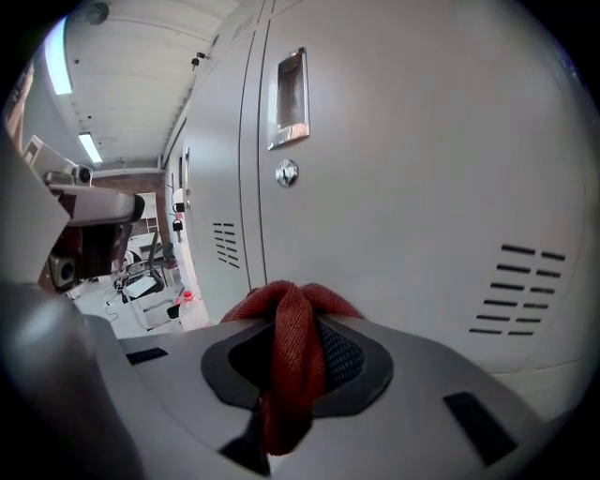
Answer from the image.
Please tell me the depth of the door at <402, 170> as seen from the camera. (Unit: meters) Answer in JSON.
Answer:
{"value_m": 0.062}
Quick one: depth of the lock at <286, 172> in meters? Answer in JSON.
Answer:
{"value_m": 0.104}
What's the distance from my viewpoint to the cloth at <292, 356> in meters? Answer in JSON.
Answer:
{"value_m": 0.068}
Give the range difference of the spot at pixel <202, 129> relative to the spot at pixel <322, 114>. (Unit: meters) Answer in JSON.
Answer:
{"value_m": 0.105}
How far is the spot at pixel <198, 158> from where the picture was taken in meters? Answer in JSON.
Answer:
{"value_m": 0.203}
